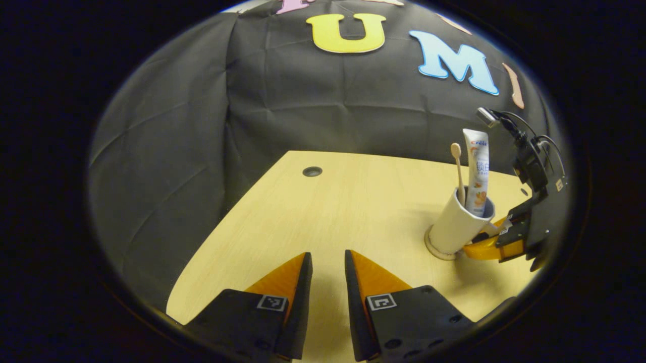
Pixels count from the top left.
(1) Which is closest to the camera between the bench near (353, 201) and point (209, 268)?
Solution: Point (209, 268)
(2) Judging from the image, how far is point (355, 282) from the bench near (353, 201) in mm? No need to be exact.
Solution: About 310 mm
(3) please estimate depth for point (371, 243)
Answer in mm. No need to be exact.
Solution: About 285 mm
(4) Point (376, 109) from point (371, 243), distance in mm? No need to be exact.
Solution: About 540 mm
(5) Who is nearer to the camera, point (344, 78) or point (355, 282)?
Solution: Point (355, 282)
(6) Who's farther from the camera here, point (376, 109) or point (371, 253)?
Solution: Point (376, 109)
